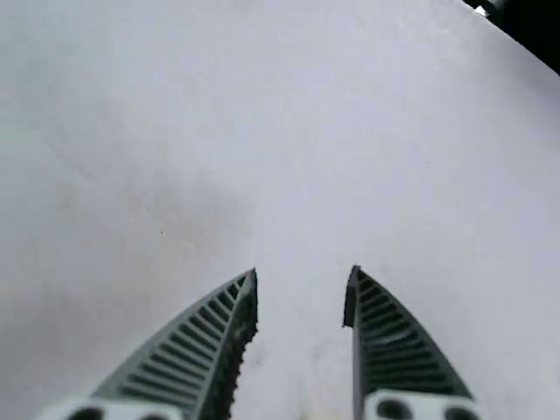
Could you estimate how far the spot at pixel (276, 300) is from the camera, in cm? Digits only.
18
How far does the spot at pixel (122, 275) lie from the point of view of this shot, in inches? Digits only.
7
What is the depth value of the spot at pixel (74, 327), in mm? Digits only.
162
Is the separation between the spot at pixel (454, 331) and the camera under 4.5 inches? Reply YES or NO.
NO
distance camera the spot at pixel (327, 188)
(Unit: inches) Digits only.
8
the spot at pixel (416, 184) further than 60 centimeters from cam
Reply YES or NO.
NO
